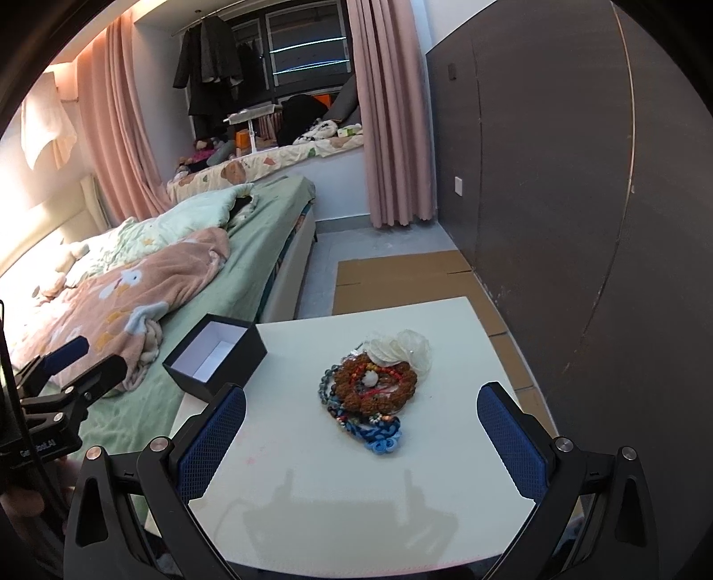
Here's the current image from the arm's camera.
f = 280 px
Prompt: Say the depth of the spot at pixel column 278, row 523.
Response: 7.7 inches from the camera.

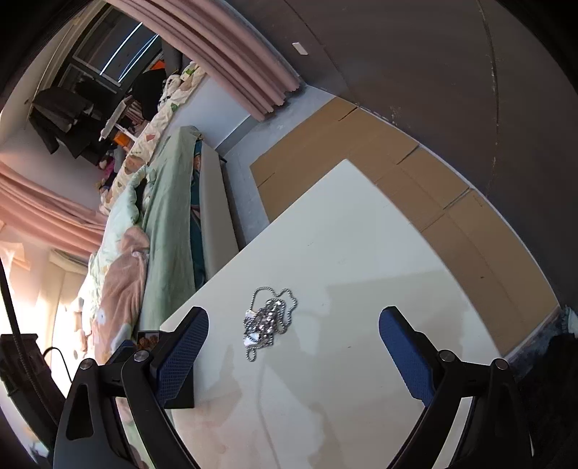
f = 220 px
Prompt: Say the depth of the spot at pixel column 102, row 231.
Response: 57.9 inches from the camera.

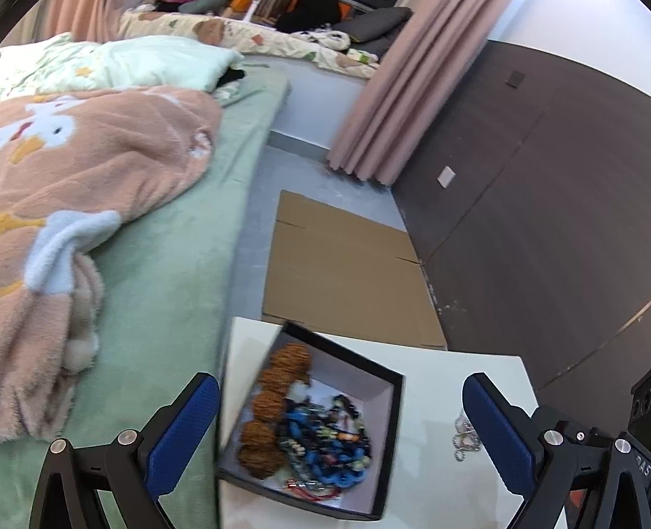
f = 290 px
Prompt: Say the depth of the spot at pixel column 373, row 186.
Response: 68.1 inches from the camera.

